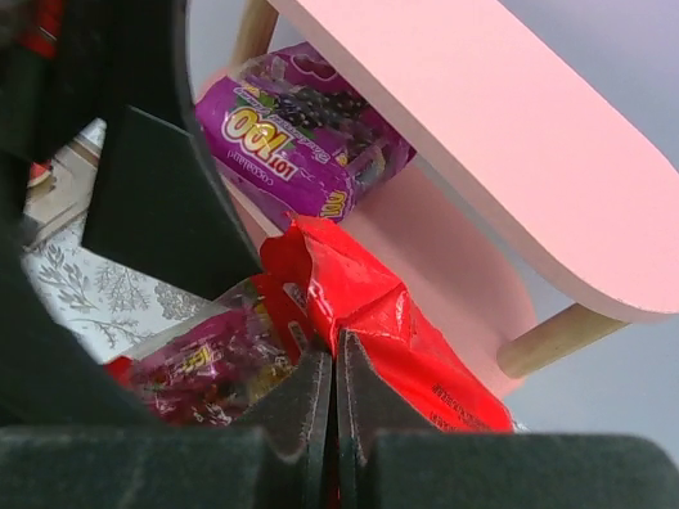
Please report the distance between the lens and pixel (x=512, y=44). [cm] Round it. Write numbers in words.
thirty-six centimetres
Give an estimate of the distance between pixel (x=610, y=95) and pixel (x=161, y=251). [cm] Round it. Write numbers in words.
thirty-seven centimetres
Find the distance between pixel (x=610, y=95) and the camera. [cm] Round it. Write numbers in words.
forty centimetres
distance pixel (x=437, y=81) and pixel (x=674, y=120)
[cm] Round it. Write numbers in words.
twenty-one centimetres
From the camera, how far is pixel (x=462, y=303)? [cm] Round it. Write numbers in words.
forty-four centimetres
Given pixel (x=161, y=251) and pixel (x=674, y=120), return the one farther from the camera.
pixel (x=674, y=120)
